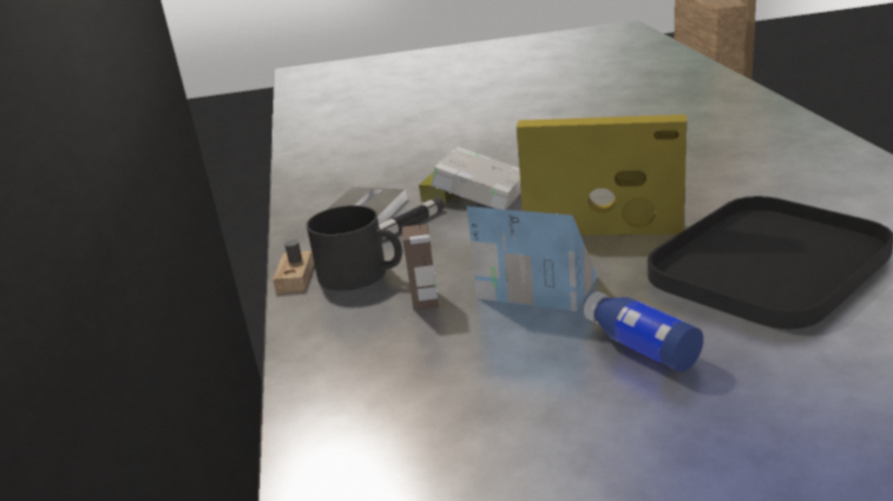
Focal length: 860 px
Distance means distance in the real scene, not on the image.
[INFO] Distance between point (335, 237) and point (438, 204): 22.8 centimetres
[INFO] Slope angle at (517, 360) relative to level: 0°
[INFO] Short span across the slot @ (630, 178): 2.1 centimetres
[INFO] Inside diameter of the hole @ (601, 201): 3.3 centimetres
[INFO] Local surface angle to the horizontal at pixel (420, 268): 90°
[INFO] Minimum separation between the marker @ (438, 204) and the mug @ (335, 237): 2.5 centimetres
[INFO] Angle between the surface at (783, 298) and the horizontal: 0°
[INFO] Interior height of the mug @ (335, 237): 6.9 centimetres
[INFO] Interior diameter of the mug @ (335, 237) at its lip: 7.9 centimetres
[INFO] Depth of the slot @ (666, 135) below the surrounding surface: 1.8 centimetres
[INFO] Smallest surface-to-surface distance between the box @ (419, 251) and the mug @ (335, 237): 3.6 centimetres
